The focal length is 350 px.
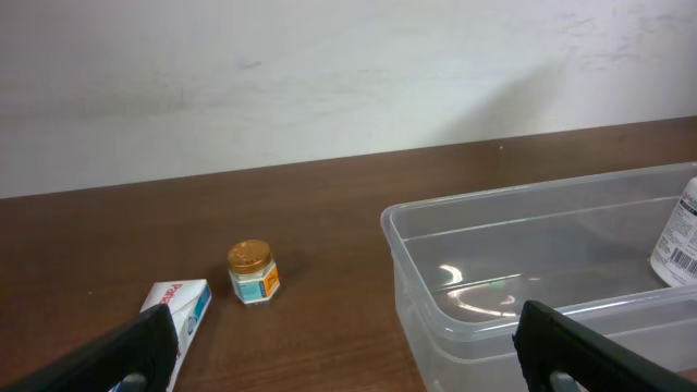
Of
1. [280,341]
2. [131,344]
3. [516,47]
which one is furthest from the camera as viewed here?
[516,47]

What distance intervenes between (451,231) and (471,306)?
7.2 cm

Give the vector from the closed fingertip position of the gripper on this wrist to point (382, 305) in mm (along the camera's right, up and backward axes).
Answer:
(31, -66, -229)

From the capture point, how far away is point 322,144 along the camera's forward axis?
0.62 meters

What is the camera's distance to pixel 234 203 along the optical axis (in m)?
0.52

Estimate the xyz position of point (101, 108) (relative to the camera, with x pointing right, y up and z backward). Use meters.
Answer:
(-0.379, 0.135, -0.535)

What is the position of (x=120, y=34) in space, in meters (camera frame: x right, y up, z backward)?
(-0.325, 0.230, -0.496)

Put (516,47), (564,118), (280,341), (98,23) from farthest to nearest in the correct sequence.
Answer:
1. (564,118)
2. (516,47)
3. (98,23)
4. (280,341)

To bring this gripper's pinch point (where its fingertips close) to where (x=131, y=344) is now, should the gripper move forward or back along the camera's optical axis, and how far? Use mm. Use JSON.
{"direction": "back", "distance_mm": 19}

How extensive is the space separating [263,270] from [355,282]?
0.09 m

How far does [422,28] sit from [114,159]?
0.54 m

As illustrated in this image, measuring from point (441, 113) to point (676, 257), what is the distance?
397 millimetres

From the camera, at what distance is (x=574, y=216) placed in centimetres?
31.9

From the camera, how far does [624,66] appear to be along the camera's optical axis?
0.65m

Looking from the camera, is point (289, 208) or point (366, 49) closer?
point (289, 208)

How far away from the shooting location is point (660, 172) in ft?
1.02

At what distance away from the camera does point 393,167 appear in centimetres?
58.9

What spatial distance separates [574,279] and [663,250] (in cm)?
8.7

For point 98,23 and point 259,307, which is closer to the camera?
point 259,307

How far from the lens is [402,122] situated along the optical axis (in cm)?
62.7

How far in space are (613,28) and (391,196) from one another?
0.51 meters

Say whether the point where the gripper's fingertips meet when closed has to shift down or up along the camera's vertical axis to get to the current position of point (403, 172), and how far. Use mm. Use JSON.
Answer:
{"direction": "up", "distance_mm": 73}

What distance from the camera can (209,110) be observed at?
1.847 ft

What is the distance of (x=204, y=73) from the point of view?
0.54 metres

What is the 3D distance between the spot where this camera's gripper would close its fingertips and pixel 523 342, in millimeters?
47

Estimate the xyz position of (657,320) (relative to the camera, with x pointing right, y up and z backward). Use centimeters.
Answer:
(18.7, -7.5, -21.3)
